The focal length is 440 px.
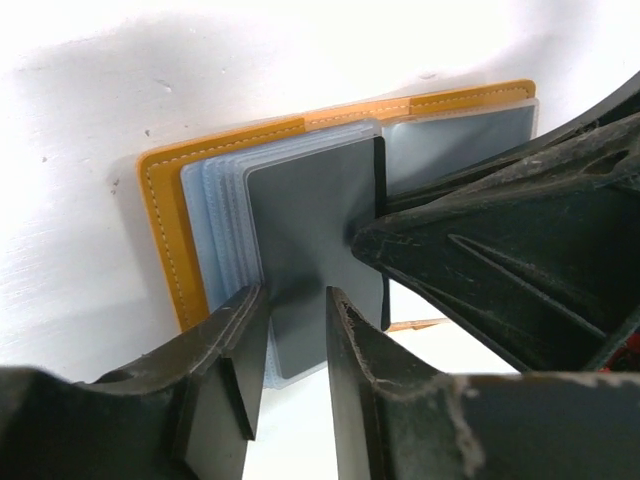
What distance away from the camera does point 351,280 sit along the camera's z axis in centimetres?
17.1

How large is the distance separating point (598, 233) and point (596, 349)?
33mm

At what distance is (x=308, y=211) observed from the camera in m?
0.15

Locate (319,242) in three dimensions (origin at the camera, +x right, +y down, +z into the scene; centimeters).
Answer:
(0.0, 0.1, 15.6)

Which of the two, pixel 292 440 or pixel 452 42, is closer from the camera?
pixel 452 42

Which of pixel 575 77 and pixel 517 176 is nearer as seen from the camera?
pixel 517 176

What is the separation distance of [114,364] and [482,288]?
12.5 cm

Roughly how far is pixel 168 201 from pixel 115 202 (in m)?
0.01

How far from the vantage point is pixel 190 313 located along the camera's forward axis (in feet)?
0.50

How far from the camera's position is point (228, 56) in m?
0.13

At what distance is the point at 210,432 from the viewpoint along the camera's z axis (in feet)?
0.23

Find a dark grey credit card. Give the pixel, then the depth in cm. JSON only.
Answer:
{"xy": [308, 211], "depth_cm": 15.0}

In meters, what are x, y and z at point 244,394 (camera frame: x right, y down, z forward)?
(-0.018, 0.037, 0.103)

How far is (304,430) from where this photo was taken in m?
0.20

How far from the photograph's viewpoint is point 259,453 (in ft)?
0.63

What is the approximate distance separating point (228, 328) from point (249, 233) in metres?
0.05

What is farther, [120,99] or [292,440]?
[292,440]

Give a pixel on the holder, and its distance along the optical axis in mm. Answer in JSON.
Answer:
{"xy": [168, 229], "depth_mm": 138}

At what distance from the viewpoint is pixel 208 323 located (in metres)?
0.10
